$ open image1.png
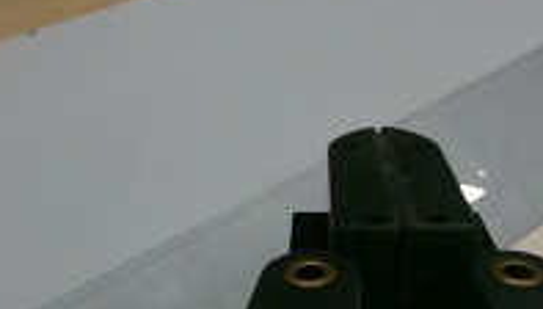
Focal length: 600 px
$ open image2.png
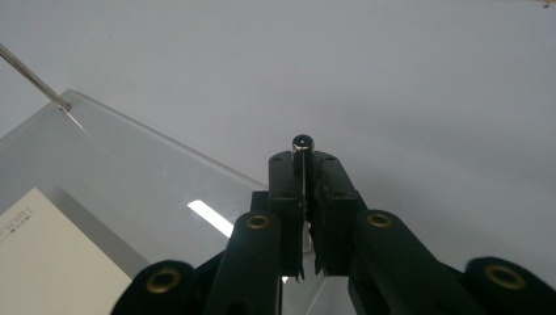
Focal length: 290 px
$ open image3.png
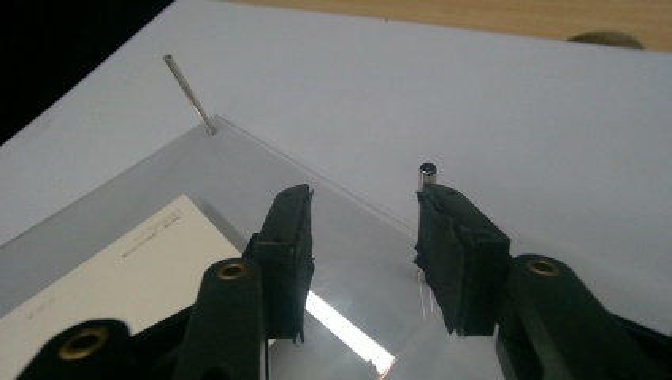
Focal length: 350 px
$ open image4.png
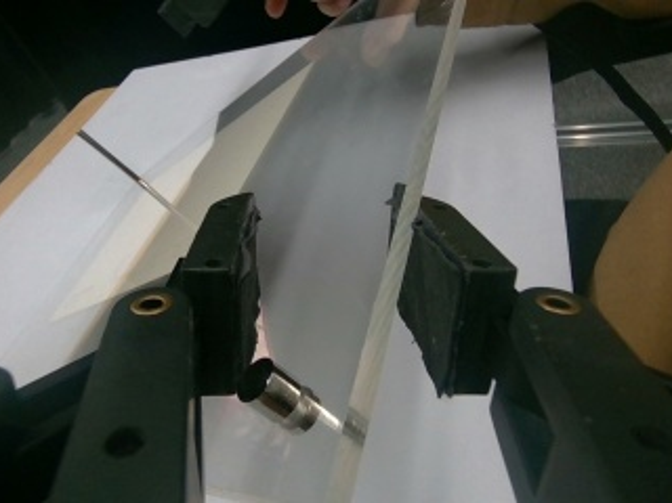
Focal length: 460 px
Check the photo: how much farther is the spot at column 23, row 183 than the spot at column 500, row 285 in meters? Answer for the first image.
0.153
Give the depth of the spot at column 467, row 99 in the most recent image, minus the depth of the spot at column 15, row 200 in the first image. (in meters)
0.159
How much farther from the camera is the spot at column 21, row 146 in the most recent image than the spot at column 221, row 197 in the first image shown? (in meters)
1.888
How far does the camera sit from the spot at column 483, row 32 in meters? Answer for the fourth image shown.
0.443
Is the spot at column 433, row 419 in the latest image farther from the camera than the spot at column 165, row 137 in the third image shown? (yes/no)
no
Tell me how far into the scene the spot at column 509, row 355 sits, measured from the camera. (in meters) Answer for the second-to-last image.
0.066
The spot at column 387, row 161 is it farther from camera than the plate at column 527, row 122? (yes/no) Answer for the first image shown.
no
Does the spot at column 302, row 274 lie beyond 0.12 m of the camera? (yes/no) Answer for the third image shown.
no
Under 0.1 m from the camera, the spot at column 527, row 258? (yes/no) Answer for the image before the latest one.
yes
